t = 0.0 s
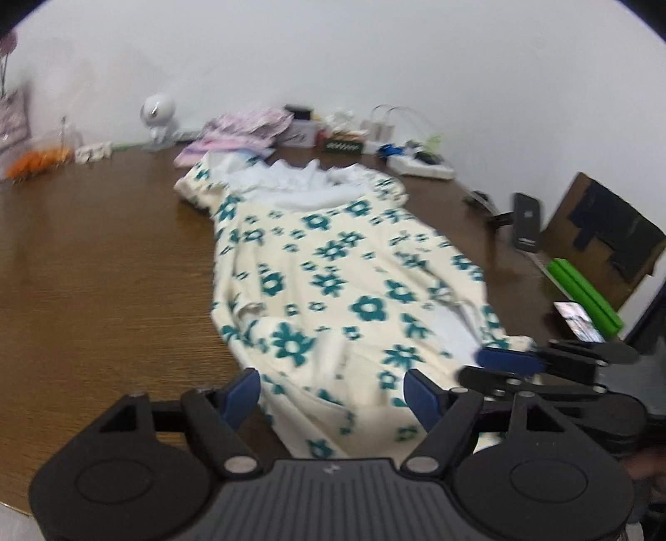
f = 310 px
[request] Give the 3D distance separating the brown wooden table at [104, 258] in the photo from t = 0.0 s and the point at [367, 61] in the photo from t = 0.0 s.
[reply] Approximately 72.0 cm.
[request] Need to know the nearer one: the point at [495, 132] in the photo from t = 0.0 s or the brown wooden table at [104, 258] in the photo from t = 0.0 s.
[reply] The brown wooden table at [104, 258] in the photo from t = 0.0 s is in front.
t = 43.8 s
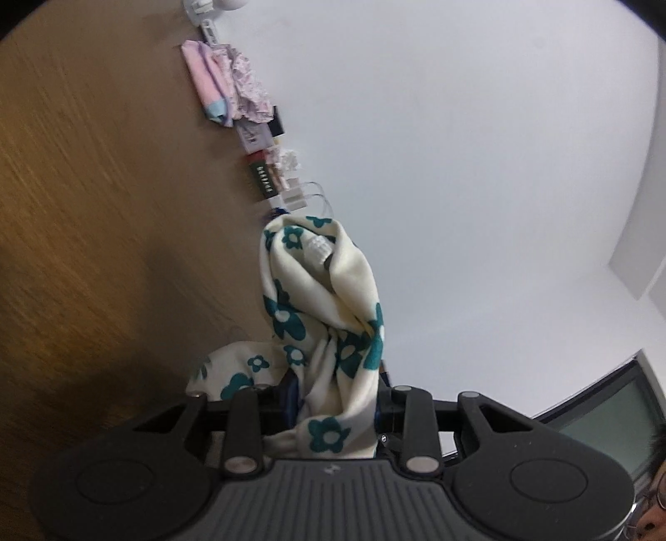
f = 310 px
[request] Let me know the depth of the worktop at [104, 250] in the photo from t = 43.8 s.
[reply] Depth: 14.2 cm.
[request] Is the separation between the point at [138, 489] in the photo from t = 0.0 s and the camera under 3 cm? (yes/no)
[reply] No.
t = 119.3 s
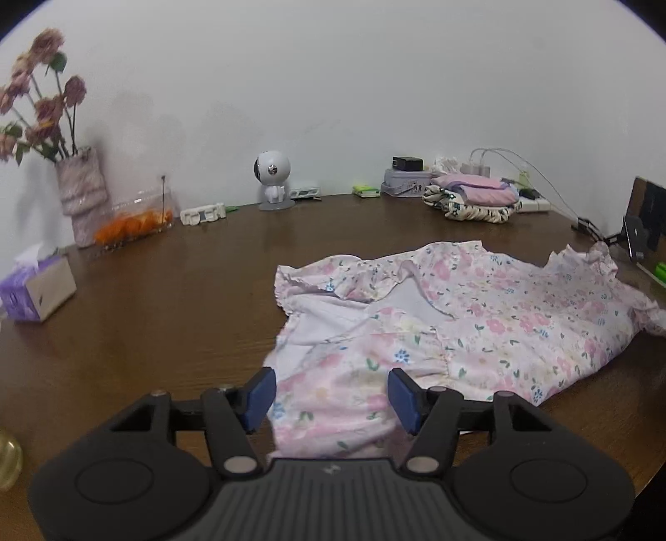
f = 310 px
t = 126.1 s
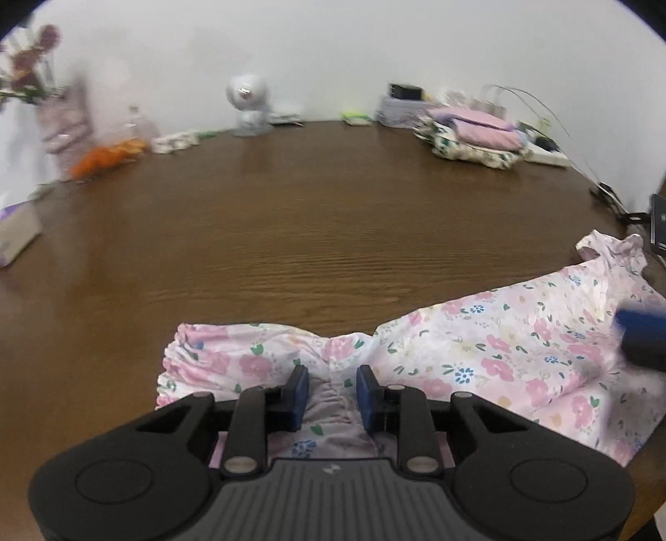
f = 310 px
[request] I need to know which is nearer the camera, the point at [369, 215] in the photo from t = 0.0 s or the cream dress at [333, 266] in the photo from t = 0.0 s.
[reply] The cream dress at [333, 266] in the photo from t = 0.0 s, by the look of it.
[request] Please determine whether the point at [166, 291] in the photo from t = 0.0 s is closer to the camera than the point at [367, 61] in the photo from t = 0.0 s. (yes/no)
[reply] Yes.
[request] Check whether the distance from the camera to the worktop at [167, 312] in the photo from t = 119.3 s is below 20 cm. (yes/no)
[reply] No.
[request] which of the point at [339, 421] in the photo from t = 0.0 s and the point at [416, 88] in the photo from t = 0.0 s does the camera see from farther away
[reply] Probably the point at [416, 88] in the photo from t = 0.0 s.
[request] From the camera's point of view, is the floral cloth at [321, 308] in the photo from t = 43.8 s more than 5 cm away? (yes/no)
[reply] Yes.
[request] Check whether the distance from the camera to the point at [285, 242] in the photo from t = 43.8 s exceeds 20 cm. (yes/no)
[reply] No.
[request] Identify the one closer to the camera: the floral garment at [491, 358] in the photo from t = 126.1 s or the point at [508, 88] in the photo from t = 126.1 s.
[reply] Closer: the floral garment at [491, 358] in the photo from t = 126.1 s
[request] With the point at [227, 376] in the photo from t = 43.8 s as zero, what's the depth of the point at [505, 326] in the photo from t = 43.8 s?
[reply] It's 109.1 cm farther away.
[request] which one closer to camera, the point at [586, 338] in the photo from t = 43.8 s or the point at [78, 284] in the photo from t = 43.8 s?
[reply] The point at [78, 284] in the photo from t = 43.8 s.
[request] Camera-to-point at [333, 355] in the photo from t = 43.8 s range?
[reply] 12.1 cm from the camera.
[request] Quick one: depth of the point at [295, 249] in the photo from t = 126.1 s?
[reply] Close to 25.4 cm.
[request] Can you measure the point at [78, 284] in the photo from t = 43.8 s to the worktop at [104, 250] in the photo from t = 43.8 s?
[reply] Looks like 3.4 cm.
